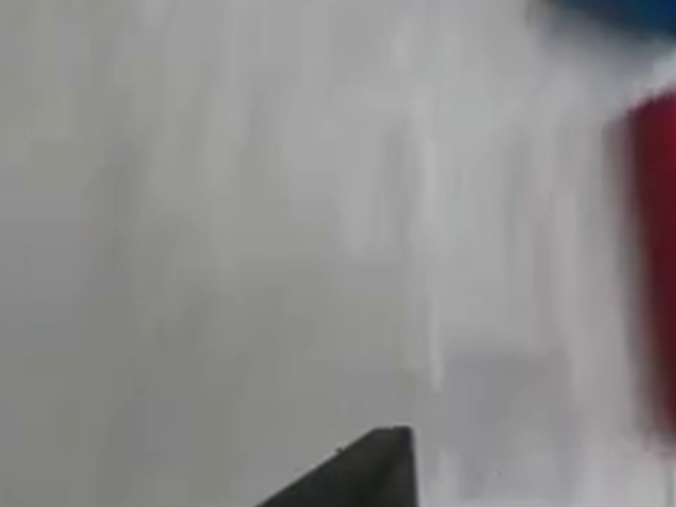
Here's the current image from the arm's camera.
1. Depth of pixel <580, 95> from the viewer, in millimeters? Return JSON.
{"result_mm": 223}
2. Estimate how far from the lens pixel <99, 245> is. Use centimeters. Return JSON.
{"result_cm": 21.9}
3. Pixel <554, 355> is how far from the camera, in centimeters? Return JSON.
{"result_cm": 21.9}
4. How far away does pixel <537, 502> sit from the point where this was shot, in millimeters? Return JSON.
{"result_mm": 217}
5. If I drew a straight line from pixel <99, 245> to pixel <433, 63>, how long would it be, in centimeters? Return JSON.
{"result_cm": 7.6}
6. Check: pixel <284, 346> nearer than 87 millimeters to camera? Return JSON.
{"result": false}
